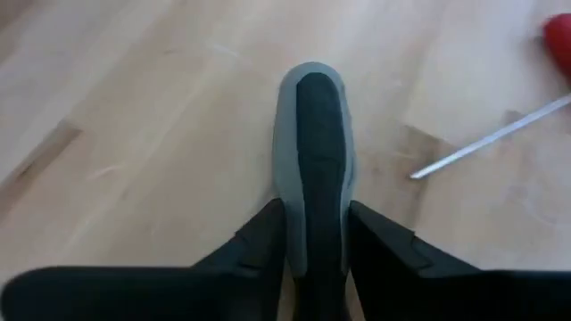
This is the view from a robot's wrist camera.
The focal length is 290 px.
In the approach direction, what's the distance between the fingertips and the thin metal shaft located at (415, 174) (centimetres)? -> 1.0 cm in the pointing direction.
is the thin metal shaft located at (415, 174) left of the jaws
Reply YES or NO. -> NO.
